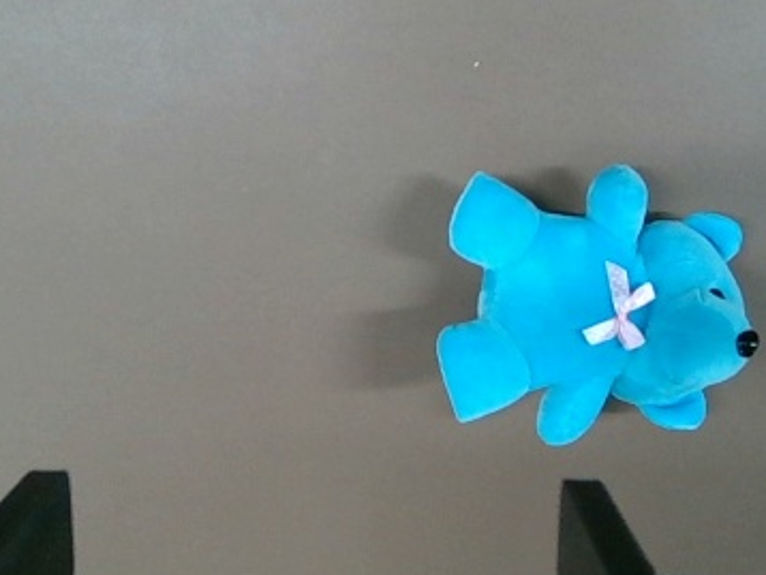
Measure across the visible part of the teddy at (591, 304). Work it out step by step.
True span ≈ 16.2 cm
Edges: (477, 311), (742, 295)
Span in pixels = √((742 − 477)² + (311 − 295)²) = 265 px
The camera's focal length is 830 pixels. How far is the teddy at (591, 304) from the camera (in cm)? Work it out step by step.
Distance = focal length × true span ÷ span in pixels = 830 × 16.2 ÷ 265 = 50.7 cm
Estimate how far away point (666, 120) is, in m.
0.521
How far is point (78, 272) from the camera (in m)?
0.558
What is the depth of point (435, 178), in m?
0.536
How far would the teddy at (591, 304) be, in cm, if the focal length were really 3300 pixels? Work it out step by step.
Distance = focal length × true span ÷ span in pixels = 3300 × 16.2 ÷ 265 = 201.7 cm
